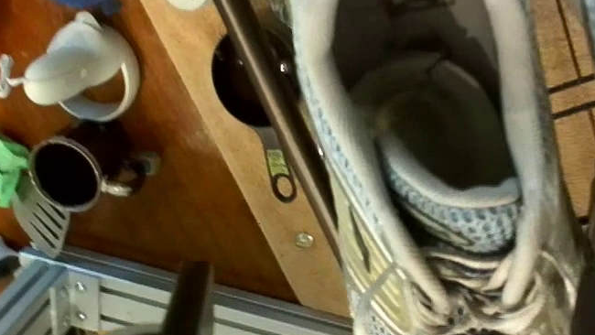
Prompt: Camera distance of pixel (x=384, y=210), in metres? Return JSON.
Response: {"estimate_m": 0.178}

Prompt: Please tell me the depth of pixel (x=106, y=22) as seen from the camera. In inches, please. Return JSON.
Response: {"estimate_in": 24.9}

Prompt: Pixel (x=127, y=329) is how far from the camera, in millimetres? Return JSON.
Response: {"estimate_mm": 751}

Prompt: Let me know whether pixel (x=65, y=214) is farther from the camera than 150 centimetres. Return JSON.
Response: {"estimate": false}

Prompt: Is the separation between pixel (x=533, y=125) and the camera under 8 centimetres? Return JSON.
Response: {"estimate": false}

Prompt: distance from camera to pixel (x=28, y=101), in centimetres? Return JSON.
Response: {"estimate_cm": 68.2}

